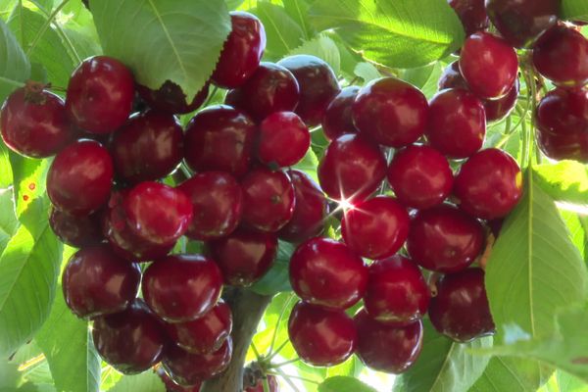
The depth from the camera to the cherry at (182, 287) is 36.9 centimetres.
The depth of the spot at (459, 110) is 38.3 centimetres.
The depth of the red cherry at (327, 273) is 37.5 centimetres.
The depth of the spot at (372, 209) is 37.7 centimetres.
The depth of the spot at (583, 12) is 37.9 centimetres.
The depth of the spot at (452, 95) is 38.9 centimetres.
